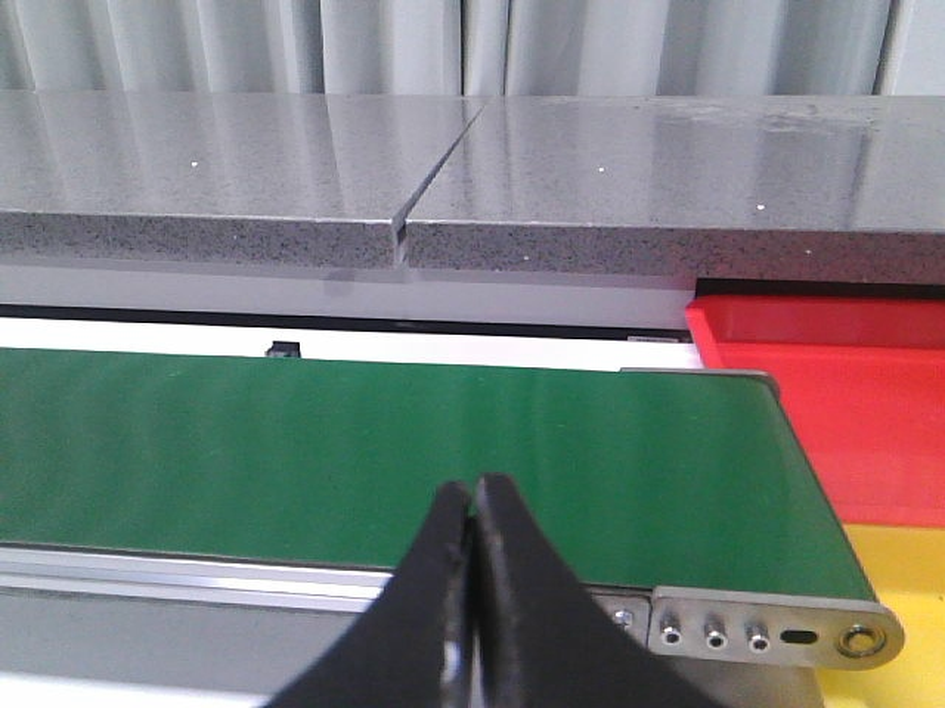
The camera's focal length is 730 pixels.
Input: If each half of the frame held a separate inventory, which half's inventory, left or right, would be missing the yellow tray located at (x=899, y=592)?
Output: left
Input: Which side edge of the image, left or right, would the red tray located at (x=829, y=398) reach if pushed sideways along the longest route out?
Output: left
